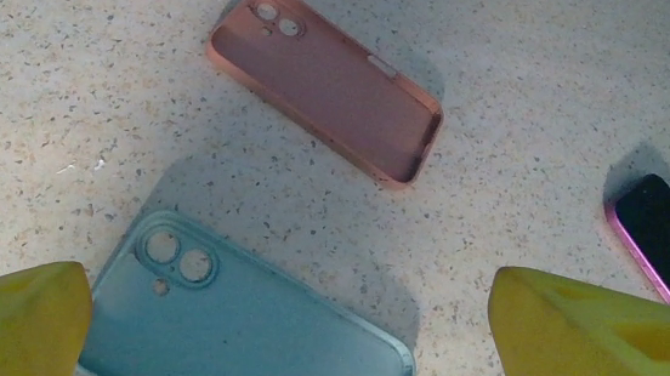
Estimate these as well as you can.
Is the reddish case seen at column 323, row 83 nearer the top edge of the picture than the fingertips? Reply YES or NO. YES
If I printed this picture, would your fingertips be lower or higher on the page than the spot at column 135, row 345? higher
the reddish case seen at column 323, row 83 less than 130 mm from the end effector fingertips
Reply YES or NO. NO
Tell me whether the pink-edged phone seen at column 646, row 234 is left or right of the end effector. right
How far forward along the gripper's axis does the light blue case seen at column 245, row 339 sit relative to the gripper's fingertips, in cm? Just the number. 7.9
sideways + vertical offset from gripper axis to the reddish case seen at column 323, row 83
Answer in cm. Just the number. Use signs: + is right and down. (2.1, 4.3)
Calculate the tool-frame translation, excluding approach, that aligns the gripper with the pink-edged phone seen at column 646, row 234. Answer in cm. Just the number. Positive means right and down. (24.2, 14.1)
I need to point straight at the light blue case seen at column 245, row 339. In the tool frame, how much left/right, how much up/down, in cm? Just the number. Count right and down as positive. (-1.9, 11.6)
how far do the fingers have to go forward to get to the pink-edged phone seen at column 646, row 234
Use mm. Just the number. 183
